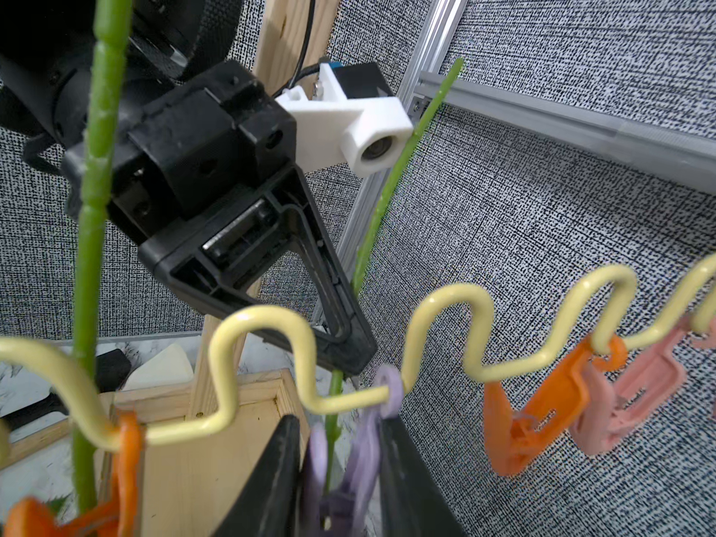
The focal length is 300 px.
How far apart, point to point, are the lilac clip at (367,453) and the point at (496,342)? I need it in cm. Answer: ~36.5 cm
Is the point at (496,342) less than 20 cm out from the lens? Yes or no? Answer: No
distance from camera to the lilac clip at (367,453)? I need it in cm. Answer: ~8.6 cm
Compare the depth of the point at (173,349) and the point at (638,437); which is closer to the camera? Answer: The point at (638,437)
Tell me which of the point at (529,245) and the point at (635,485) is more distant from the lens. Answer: The point at (529,245)
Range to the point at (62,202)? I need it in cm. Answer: ~36.8 cm
